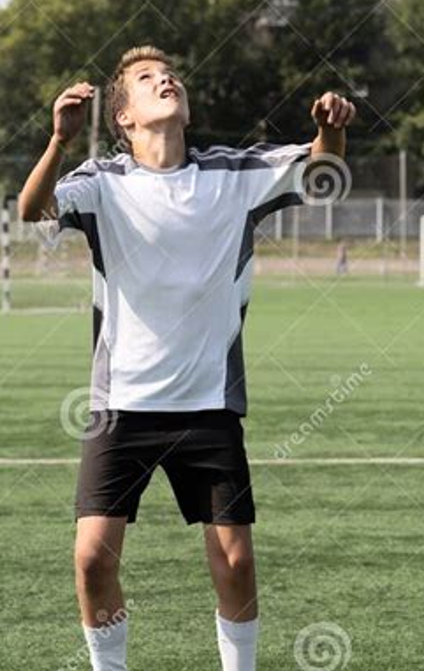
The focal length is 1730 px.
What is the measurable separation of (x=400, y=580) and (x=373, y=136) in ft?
215

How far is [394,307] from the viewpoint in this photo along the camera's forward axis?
33.8 meters

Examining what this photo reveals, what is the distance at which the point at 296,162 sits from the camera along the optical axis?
503cm

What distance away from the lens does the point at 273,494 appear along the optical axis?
988 centimetres

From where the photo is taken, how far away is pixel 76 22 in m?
68.0

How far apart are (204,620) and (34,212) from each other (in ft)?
7.64

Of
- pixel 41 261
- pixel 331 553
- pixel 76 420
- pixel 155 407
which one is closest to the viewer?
pixel 155 407

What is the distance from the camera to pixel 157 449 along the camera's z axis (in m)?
4.91

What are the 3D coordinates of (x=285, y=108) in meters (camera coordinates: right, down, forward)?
(3.01, -9.24, 70.16)

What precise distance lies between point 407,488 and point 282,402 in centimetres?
513

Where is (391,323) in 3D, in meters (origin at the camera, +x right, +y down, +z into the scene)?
(2.93, -0.20, 28.15)

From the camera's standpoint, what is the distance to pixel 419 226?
57.7 m

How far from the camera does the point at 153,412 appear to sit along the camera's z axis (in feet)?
16.0

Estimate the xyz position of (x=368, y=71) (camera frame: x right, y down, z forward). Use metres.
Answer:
(6.49, -10.93, 71.40)

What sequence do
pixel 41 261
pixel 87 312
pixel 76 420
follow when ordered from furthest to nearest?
pixel 41 261, pixel 87 312, pixel 76 420

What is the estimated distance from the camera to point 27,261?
53.2 meters

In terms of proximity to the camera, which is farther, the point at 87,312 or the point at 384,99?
the point at 384,99

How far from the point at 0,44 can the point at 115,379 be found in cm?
6692

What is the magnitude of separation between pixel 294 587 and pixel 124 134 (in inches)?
113

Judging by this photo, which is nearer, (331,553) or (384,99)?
(331,553)

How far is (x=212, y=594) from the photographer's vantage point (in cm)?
713

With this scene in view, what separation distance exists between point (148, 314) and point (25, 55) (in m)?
65.9

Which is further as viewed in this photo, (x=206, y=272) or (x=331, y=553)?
(x=331, y=553)
